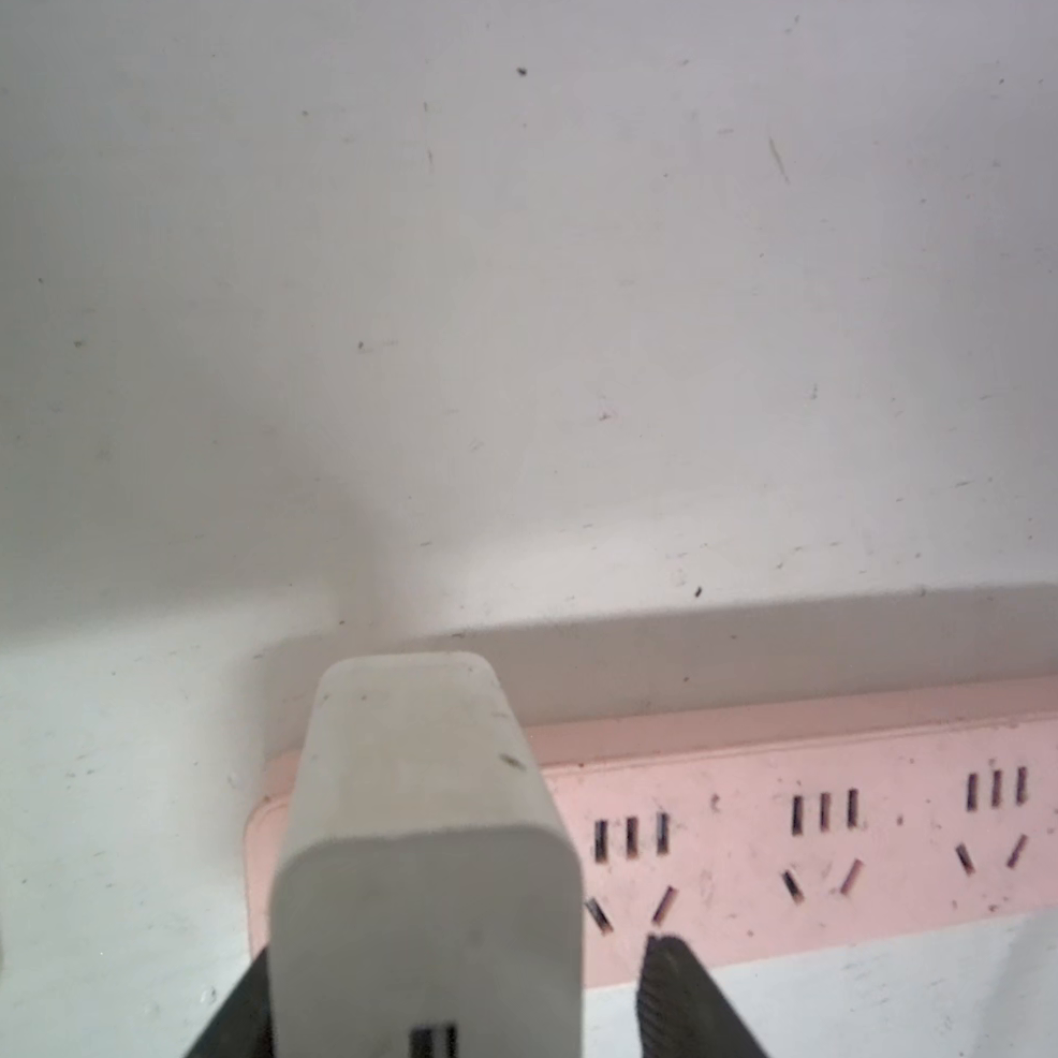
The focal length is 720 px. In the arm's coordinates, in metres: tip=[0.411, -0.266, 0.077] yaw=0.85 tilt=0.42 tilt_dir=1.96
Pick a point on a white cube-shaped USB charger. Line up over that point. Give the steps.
White cube-shaped USB charger: at (425, 888)
Going straight down, the gripper lands at: (482, 977)
Gap right in the image ~ -0.010 m
Gap up in the image ~ 0.023 m
Image right, in the arm's axes = (cos(yaw), sin(yaw)) = (cos(0.85), sin(0.85)) = (0.660, 0.751)
Image up, in the arm's axes = (-sin(yaw), cos(yaw)) = (-0.751, 0.660)
Move = gap right * image right + gap up * image up = -0.010 * (0.660, 0.751) + 0.023 * (-0.751, 0.660) = (-0.024, 0.008) m
Goal = tip + move = (0.411, -0.266) + (-0.024, 0.008) = (0.387, -0.258) m
Length of the move = sqrt((-0.024)**2 + 0.008**2) = 0.025 m
Lined up to begin with (within 0.02 m)? 0.025 >= 0.02, so no
